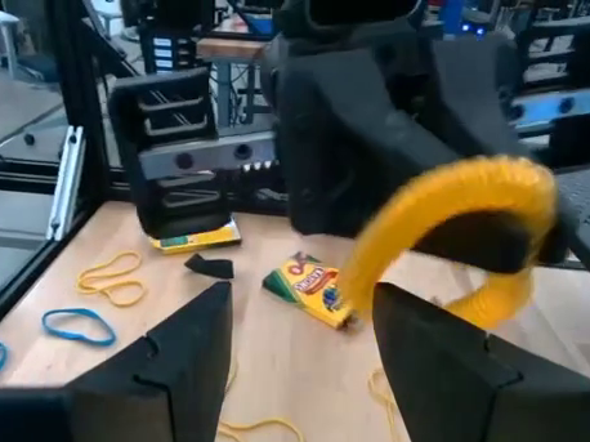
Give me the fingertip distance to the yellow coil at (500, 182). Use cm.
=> approx 5.3 cm
